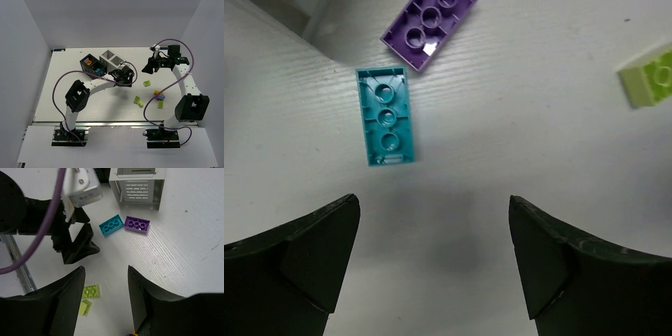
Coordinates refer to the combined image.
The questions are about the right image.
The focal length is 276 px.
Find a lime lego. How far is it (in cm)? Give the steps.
Pixel: (651, 77)
Opposite edges: (642, 56), (664, 99)
Size in the image = √((664 − 642)² + (99 − 56)²) = 48 px
Physical size ≈ 3.7 cm
Depth = focal length × physical size / size in the image = 276 × 3.7 / 48 = 21.3 cm
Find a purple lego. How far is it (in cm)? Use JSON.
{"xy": [427, 21], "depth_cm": 17.9}
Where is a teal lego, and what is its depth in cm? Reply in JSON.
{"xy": [386, 115], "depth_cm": 18.5}
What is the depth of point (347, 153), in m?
0.207
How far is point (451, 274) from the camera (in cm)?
23.6
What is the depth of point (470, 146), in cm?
21.4
